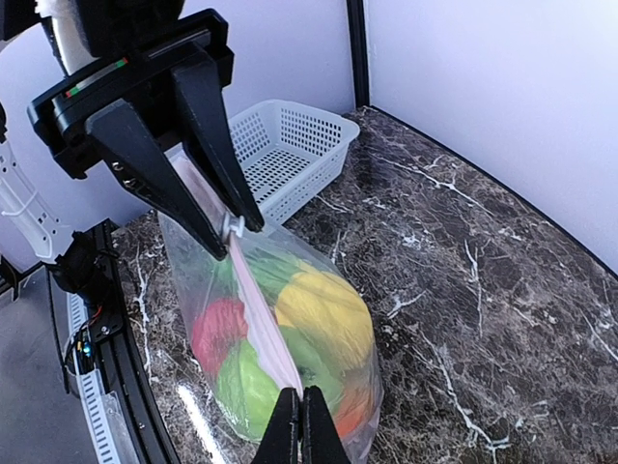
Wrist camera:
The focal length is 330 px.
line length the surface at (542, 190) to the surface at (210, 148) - 0.618 m.
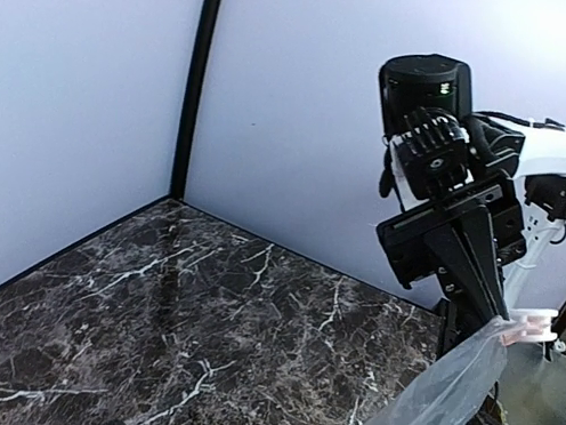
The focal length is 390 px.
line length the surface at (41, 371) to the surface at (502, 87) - 0.906 m.
